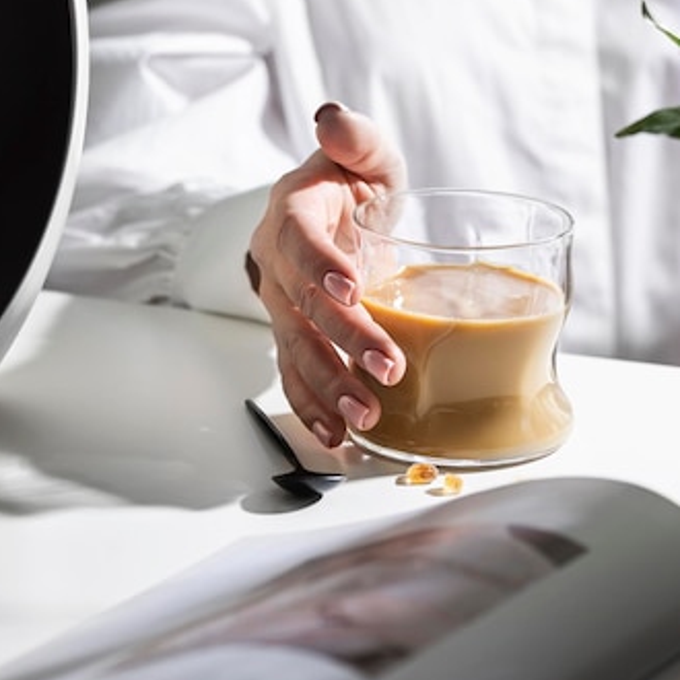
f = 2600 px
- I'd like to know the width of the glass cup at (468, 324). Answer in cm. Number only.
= 7.1
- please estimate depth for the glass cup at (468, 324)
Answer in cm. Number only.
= 83.3
